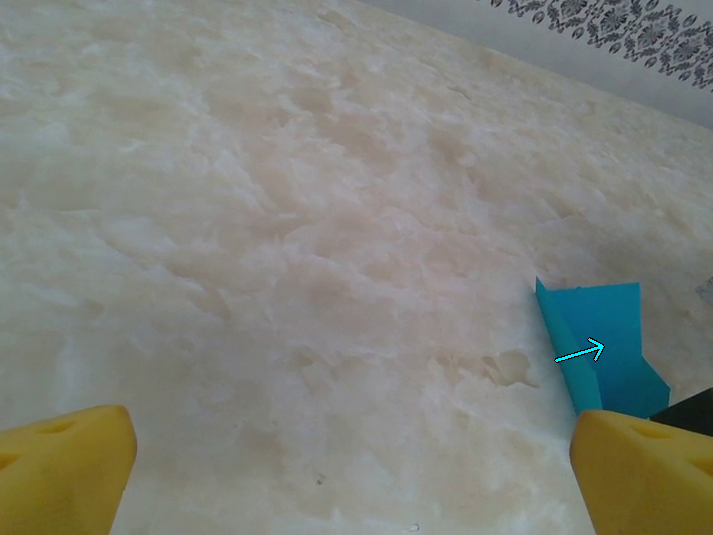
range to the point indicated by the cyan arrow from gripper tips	31.0 cm.
